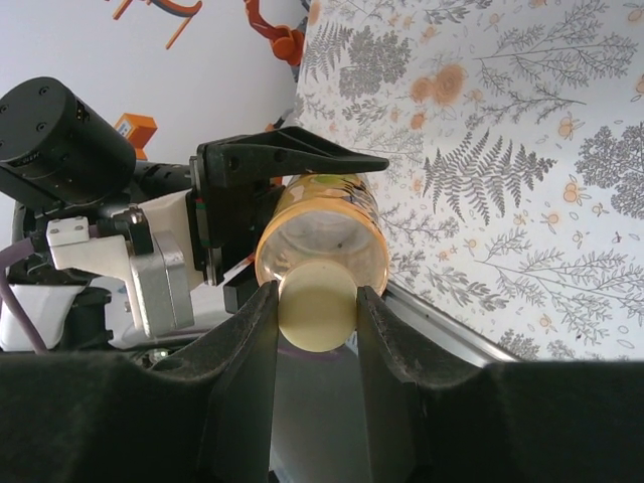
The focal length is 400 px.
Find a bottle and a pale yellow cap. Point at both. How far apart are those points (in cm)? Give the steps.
Bottle: pixel (323, 246), depth ~ 17.3 cm
Pale yellow cap: pixel (318, 291), depth ~ 14.0 cm
Difference in the image plane ~ 1.6 cm
Depth difference = 17.3 - 14.0 = 3.3 cm
Distance = sqrt(difference in the image plane**2 + depth difference**2) = sqrt(1.6**2 + 3.3**2) = 3.7 cm
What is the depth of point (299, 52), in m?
0.80
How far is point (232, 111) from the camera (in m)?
0.77
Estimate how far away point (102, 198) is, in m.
0.25
